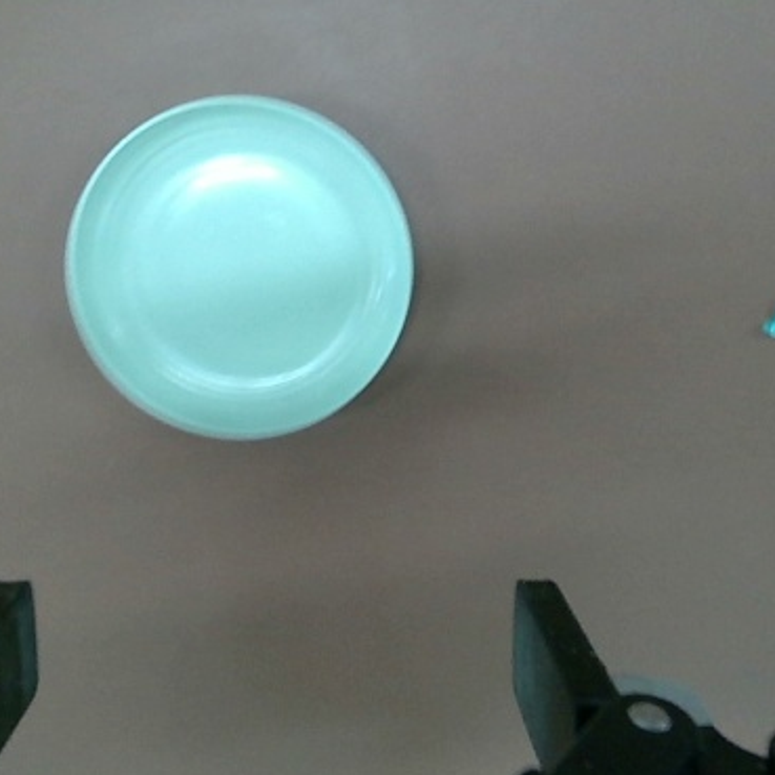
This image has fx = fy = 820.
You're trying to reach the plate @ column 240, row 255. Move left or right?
left

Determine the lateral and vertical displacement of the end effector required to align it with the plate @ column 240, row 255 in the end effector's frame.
left by 42 mm / up by 55 mm

